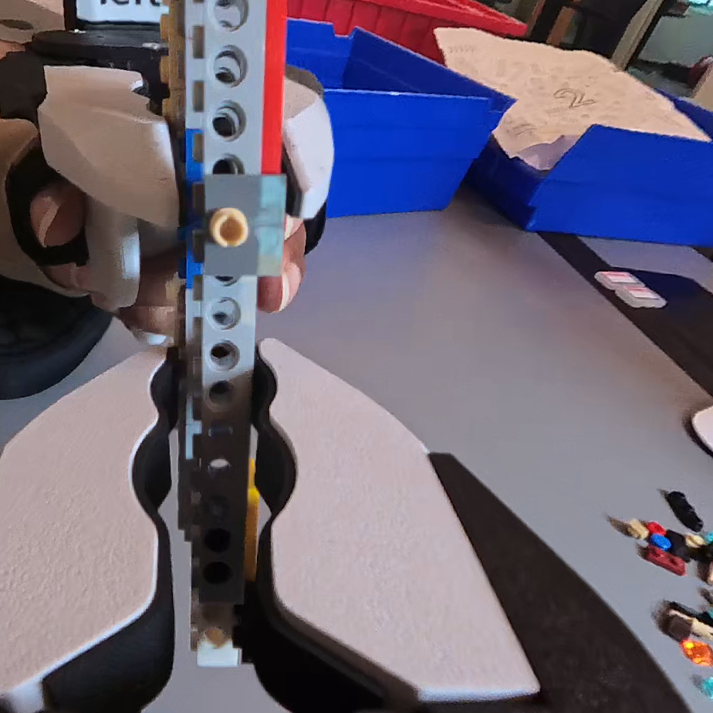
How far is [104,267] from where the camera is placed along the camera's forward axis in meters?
0.16

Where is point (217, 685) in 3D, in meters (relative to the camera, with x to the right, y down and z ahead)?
(-0.046, 0.107, 0.190)

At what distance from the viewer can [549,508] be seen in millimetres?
323

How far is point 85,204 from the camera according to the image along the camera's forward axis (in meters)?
0.16

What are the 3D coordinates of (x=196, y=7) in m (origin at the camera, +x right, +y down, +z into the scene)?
(-0.025, -0.053, 0.094)

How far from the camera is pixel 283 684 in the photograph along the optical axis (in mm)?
72

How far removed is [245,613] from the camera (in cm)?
12.9

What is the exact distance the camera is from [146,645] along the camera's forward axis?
65 millimetres

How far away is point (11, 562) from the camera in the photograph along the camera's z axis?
0.07 metres

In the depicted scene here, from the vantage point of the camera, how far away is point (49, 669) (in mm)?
57

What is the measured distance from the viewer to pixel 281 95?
102 mm
